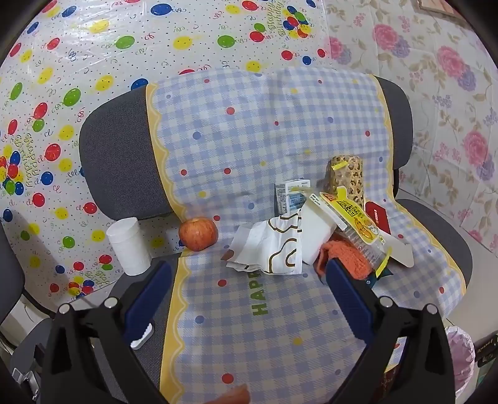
the red apple aperture needed (meters) = 0.08
the white paper roll at pixel (125, 237) camera range (meters) = 0.31
depth at the red apple (meters) = 0.38
